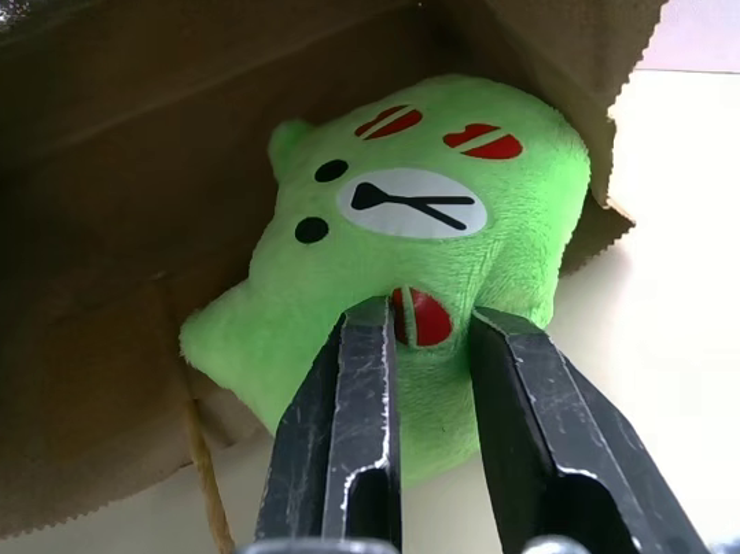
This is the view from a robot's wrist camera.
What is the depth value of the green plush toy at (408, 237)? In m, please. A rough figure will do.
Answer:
Around 0.10 meters.
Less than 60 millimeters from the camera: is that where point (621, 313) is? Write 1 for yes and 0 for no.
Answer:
0
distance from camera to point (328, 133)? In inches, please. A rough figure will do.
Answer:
That's 6 inches.
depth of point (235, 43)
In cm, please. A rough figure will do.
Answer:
Looks like 19 centimeters.
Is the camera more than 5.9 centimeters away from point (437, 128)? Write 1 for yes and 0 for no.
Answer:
1
